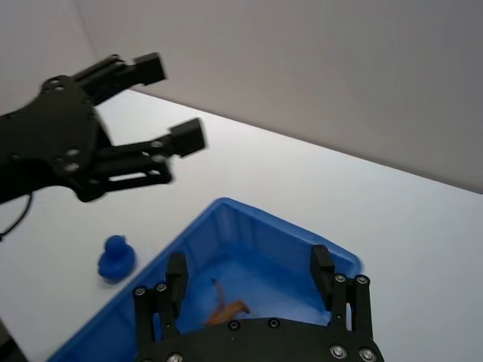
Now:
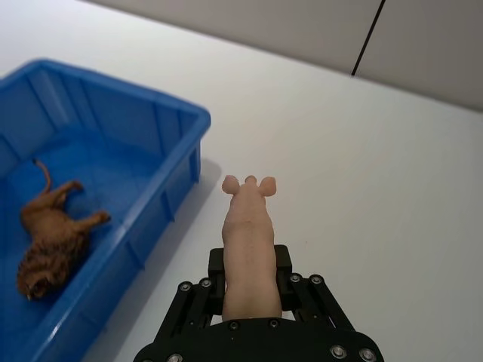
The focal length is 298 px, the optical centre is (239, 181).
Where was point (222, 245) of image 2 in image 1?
out of view
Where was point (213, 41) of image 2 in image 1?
[344, 157]
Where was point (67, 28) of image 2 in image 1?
[223, 146]
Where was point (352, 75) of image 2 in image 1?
out of view
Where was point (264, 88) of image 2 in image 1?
[399, 210]
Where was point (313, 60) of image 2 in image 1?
[450, 178]
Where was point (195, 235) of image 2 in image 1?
out of view
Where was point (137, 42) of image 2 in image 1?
[278, 159]
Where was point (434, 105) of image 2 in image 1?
out of view
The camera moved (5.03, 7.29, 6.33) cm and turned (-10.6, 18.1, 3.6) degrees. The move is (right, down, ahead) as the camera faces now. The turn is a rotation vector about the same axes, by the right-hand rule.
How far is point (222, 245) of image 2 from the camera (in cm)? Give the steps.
Same point in image 1: out of view, so can't triangulate
Depth by eye ≈ 25.3 cm
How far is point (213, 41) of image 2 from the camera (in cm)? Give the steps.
Same point in image 1: (344, 157)
Lens distortion: small
Without the rotation = (344, 157) rotated by (10.6, -18.1, -3.6) degrees = (244, 99)
Parallax in y = 99 − 41 = 58 px
Pixels from centre = 99 − 181 = -82 px
Depth = (focal length × move down − pixels from centre × move ahead) ÷ parallax = (298 × 7.29 − (-82) × 6.33) ÷ 58 = (2172.42 − (-519.06)) ÷ 58 = 2691.48 ÷ 58 = 46.4 cm
